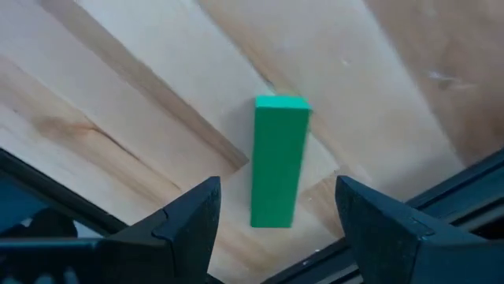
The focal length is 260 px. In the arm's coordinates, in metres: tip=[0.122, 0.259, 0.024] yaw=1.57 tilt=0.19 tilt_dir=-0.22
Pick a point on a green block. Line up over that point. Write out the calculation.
Green block: at (282, 111)
Where the gripper would land: (280, 152)
Offset right in the picture ~ 0.000 m
Offset up in the picture ~ 0.023 m
Picture right, in the arm's axes = (cos(yaw), sin(yaw)) = (cos(1.57), sin(1.57)) = (0.001, 1.000)
Picture up, in the arm's axes = (-sin(yaw), cos(yaw)) = (-1.000, 0.001)
Move = offset right * picture right + offset up * picture up = 0.000 * (0.001, 1.000) + 0.023 * (-1.000, 0.001) = (-0.023, 0.000) m
Target = tip + move = (0.122, 0.259) + (-0.023, 0.000) = (0.099, 0.259) m
Length of the move = sqrt((-0.023)**2 + 0.000**2) = 0.023 m
Lined up to begin with (within 0.02 m)? 0.023 >= 0.02, so no
